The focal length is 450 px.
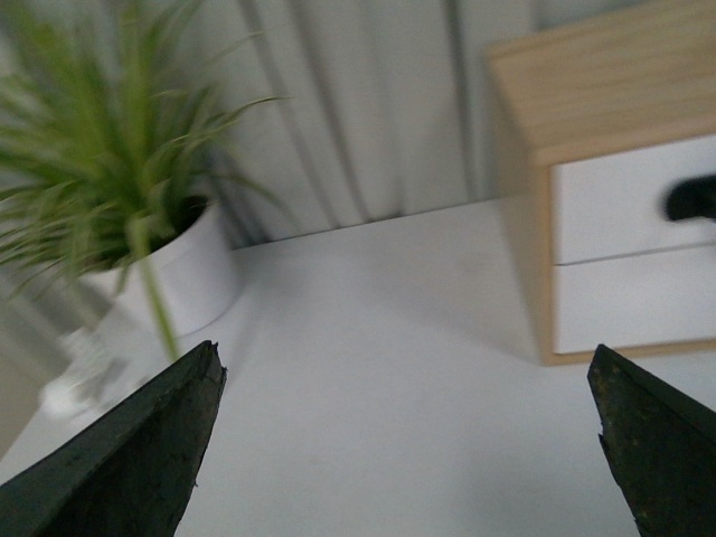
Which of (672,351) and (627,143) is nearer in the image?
(627,143)

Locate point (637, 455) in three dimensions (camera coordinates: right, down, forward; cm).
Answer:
(5.3, 3.4, 8.3)

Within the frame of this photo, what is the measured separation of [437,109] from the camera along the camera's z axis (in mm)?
536

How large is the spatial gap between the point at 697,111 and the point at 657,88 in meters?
0.048

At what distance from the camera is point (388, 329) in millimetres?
491

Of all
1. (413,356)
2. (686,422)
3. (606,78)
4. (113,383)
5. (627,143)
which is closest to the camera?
(686,422)

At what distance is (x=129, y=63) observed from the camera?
43.7cm

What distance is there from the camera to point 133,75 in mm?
434

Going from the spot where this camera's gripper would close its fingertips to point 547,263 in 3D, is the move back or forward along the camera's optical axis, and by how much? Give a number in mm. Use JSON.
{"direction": "forward", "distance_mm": 213}

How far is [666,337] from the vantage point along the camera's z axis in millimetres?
346

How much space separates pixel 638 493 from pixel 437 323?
15.56 inches

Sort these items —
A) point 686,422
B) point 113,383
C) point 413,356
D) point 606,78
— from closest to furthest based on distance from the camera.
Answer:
point 686,422 < point 606,78 < point 413,356 < point 113,383

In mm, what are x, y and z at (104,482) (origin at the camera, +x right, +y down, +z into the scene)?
(-35, 29, 61)

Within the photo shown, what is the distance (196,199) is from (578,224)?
0.471 m

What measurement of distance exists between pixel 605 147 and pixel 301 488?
1.114 feet

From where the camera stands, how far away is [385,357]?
462 mm

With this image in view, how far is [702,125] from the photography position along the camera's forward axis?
0.251 meters

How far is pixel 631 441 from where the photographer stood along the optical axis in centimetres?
8.4

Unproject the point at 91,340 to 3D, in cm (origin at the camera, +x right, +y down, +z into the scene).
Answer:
(-36.1, 8.9, 60.0)

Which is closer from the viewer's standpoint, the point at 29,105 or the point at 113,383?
the point at 29,105

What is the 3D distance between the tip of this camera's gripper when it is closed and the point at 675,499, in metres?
0.055

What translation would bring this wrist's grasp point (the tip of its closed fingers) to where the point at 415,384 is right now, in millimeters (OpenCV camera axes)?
(45, 86, 323)

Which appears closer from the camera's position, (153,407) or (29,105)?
(153,407)

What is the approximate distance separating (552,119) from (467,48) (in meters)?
0.235

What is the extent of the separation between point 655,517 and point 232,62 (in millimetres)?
551

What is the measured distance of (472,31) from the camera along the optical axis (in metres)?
0.474

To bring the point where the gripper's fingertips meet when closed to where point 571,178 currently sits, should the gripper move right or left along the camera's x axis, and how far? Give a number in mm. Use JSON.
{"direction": "right", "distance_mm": 122}
